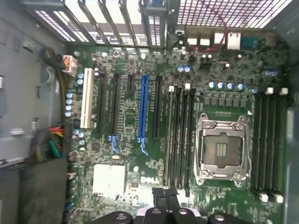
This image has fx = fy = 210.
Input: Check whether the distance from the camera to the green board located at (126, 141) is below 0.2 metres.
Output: no
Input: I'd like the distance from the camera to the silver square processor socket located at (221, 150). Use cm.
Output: ~29.5 centimetres
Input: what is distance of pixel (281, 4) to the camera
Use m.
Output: ~0.213 metres
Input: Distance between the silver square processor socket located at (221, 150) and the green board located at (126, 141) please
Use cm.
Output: ~13.8 centimetres
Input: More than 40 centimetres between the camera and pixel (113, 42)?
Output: no
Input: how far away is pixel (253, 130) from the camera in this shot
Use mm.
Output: ~296 millimetres
